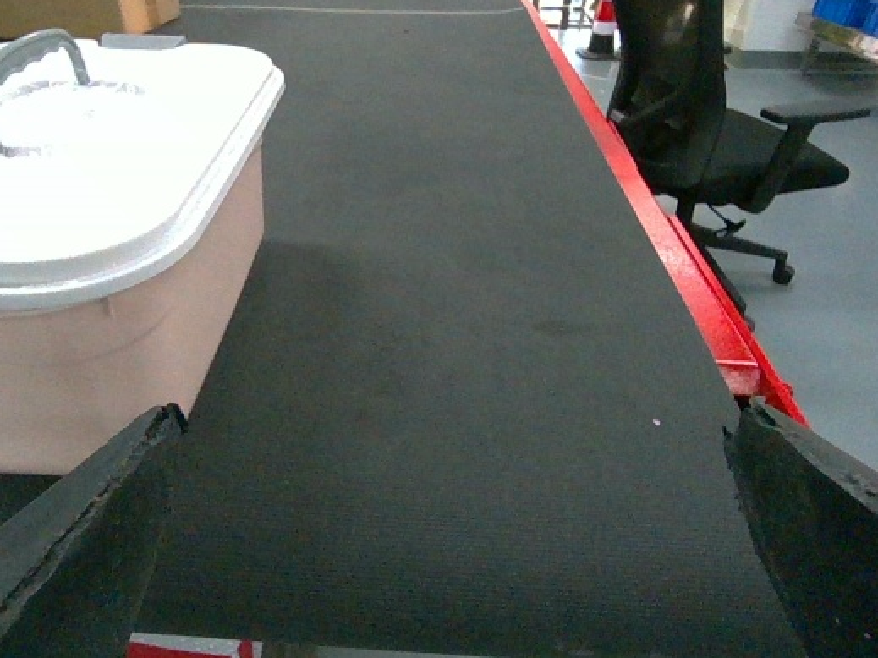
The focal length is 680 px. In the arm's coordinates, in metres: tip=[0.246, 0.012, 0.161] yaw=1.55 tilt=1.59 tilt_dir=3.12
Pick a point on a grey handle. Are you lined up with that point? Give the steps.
Grey handle: at (34, 46)
Going straight down, the gripper lands: below the image
Error right in the image ~ -0.214 m
Error up in the image ~ 0.315 m
Image right, in the arm's axes = (cos(yaw), sin(yaw)) = (cos(1.55), sin(1.55)) = (0.021, 1.000)
Image up, in the arm's axes = (-sin(yaw), cos(yaw)) = (-1.000, 0.021)
Move = error right * image right + error up * image up = -0.214 * (0.021, 1.000) + 0.315 * (-1.000, 0.021) = (-0.319, -0.207) m
Target = tip + move = (0.246, 0.012) + (-0.319, -0.207) = (-0.073, -0.195) m
Distance to move = sqrt((-0.319)**2 + (-0.207)**2) = 0.380 m
Lined up (within 0.02 m)? 0.380 >= 0.02, so no
